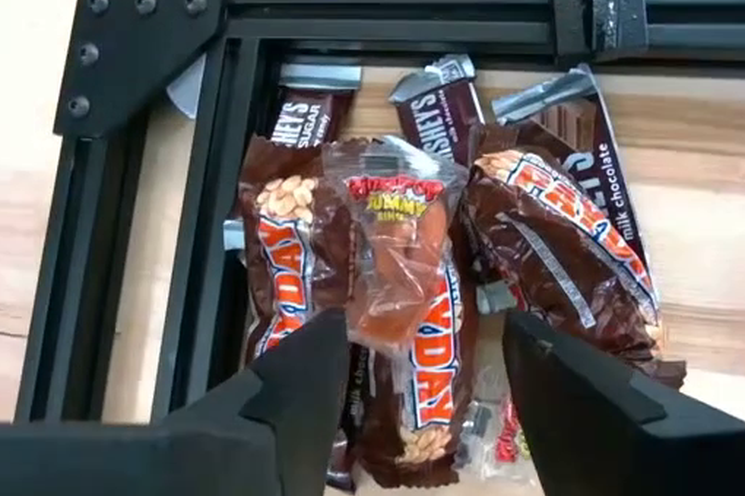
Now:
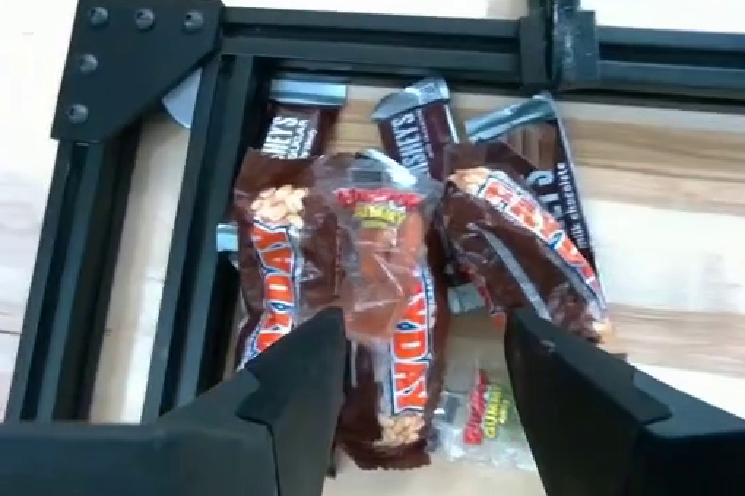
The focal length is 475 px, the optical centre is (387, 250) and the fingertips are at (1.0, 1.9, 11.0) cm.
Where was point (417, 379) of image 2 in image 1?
[442, 389]
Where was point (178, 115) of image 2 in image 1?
[183, 105]
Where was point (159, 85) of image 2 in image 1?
[162, 73]
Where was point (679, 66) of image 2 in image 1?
out of view
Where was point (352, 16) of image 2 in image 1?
out of view
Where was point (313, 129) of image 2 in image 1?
[325, 115]
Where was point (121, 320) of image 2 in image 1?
[131, 323]
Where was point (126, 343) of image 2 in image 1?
[136, 347]
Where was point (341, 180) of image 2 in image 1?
[352, 167]
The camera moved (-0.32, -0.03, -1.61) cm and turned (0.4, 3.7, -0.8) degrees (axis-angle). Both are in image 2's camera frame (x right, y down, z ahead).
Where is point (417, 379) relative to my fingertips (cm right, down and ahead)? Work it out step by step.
Match in image 1: (442, 389)
Lens distortion: small, but the point shifts too little to triangulate reliably
Estimated depth: about 15.2 cm
Right of the camera = (x - centre x) * depth / focal length = (417 - 387) * 15.2 / 475 = 1.0 cm
Down from the camera = (y - centre y) * depth / focal length = (379 - 250) * 15.2 / 475 = 4.1 cm
Offset = (right, down, depth) - fingertips = (1.0, 4.1, 15.2) - (1.0, 1.9, 11.0) = (0.0, 2.2, 4.2) cm
Is that point where the fingertips would close? no
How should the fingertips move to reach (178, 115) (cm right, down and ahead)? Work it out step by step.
Match in image 1: (183, 105)
Lens distortion: small
Without the rotation = (183, 105) rotated by (-0.4, -3.7, 0.8) degrees = (148, 101)
Parallax in x = 148 - 178 = -30 px
Pixels from centre = 148 - 387 = -239 px
Depth = (focal length * move right - pixels from centre * move ahead) / parallax = (475 * (-0.32) - (-239) * (-1.61)) / (-30) = (-152 - 384.79) / (-30) = -536.79 / (-30) = 17.9 cm
Right of the camera = (x - centre x) * depth / focal length = (178 - 387) * 17.9 / 475 = -7.9 cm
Down from the camera = (y - centre y) * depth / focal length = (115 - 250) * 17.9 / 475 = -5.1 cm
Offset = (right, down, depth) - fingertips = (-7.9, -5.1, 17.9) - (1.0, 1.9, 11.0) = (-8.9, -7.0, 6.9) cm
Is that point where the fingertips would close? no
